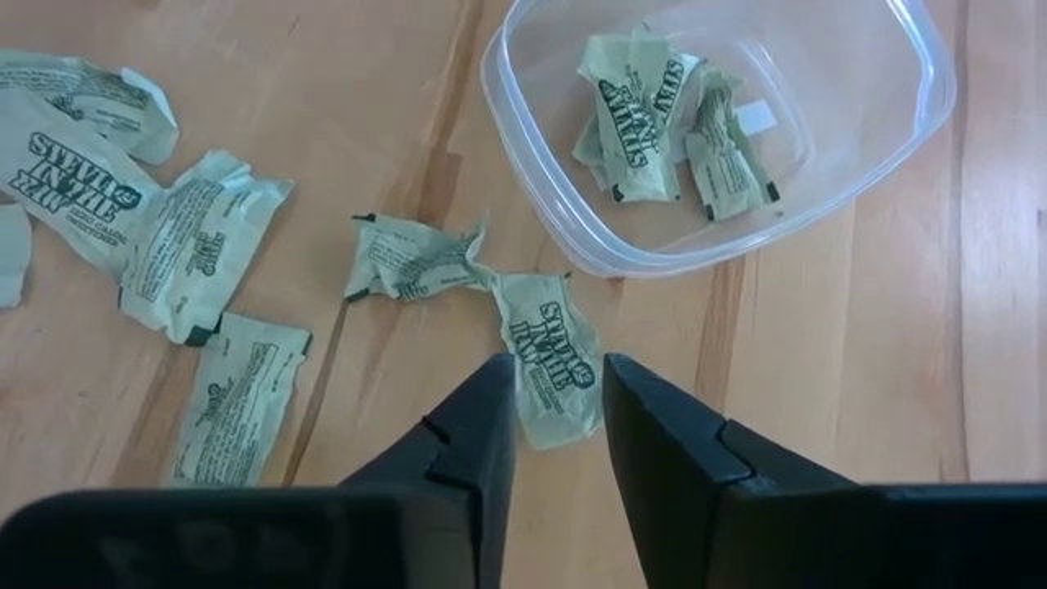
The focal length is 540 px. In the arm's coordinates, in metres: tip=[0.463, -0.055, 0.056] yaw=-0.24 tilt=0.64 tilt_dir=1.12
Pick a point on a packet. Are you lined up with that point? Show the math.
Packet: at (550, 368)
Spot straight below the gripper: (525, 400)
Error right in the picture ≈ 0.008 m
Error up in the picture ≈ 0.010 m
Picture right, in the arm's axes = (cos(yaw), sin(yaw)) = (cos(-0.24), sin(-0.24)) = (0.971, -0.238)
Picture up, in the arm's axes = (-sin(yaw), cos(yaw)) = (0.238, 0.971)
Move = error right × picture right + error up × picture up = 0.008 × (0.971, -0.238) + 0.010 × (0.238, 0.971) = (0.010, 0.008) m
Target = tip + move = (0.463, -0.055) + (0.010, 0.008) = (0.473, -0.047) m
Distance to move = √(0.010² + 0.008²) = 0.013 m
Lined up (within 0.02 m)? 0.013 < 0.02, so yes
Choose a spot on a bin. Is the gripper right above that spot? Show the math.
Bin: at (851, 123)
Spot straight below the gripper: (525, 400)
Error right in the picture ≈ 0.135 m
Error up in the picture ≈ 0.112 m
Picture right, in the arm's axes = (cos(yaw), sin(yaw)) = (cos(-0.24), sin(-0.24)) = (0.971, -0.238)
Picture up, in the arm's axes = (-sin(yaw), cos(yaw)) = (0.238, 0.971)
Move = error right × picture right + error up × picture up = 0.135 × (0.971, -0.238) + 0.112 × (0.238, 0.971) = (0.158, 0.077) m
Target = tip + move = (0.463, -0.055) + (0.158, 0.077) = (0.621, 0.022) m
Distance to move = √(0.158² + 0.077²) = 0.176 m
Lined up (within 0.02 m)? 0.176 ≥ 0.02, so no
